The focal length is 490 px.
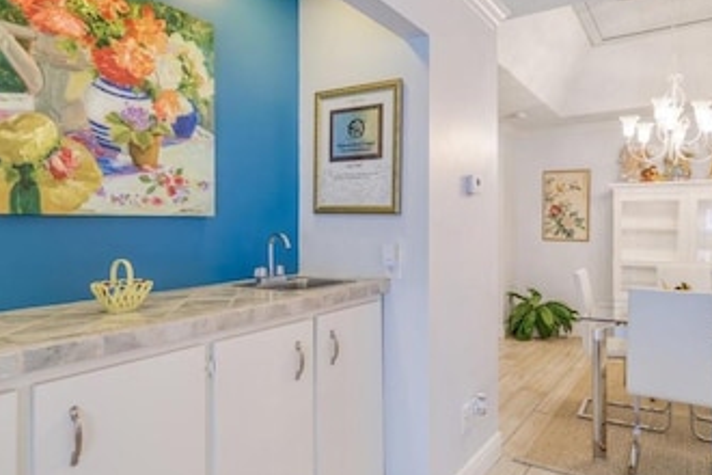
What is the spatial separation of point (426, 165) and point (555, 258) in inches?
164

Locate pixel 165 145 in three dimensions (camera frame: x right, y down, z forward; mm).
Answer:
(-731, -357, 1929)

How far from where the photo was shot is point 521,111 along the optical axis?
4.83 m

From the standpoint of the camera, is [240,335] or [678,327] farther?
[678,327]

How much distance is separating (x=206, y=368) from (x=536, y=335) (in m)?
4.81

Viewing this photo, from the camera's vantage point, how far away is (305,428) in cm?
176

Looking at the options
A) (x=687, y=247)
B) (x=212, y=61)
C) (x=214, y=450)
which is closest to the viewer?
(x=214, y=450)

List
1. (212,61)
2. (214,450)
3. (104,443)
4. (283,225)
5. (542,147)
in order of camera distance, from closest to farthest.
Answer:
1. (104,443)
2. (214,450)
3. (212,61)
4. (283,225)
5. (542,147)

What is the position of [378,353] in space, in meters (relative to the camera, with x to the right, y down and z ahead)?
(0.11, 0.51, 2.16)

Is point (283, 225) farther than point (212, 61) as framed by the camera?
Yes

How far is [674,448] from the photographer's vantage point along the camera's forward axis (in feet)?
9.19

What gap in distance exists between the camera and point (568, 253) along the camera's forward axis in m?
5.59

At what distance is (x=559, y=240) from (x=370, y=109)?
4.16m

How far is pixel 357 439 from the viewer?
6.63 feet

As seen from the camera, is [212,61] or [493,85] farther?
[493,85]

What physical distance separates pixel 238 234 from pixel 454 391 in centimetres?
127

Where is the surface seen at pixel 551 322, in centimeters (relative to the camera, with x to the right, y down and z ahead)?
(220, 95, 533)

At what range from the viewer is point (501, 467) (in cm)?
264

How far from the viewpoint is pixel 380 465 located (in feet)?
7.14

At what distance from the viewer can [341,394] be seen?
6.38 feet

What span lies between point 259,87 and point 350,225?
78 cm

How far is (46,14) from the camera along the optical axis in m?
1.60

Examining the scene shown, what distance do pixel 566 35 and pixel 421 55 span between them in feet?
9.27
